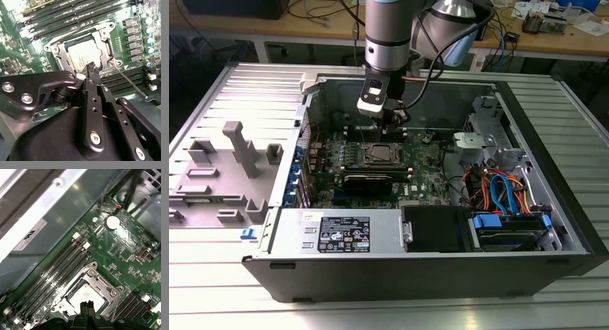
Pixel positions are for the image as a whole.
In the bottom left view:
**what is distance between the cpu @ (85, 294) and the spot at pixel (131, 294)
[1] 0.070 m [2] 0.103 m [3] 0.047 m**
1

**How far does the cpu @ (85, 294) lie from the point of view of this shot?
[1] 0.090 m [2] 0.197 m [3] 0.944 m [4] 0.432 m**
2

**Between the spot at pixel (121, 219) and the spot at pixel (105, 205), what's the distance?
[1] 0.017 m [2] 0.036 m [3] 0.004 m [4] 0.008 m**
2

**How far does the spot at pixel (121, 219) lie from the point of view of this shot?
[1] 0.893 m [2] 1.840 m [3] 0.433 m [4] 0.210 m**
4

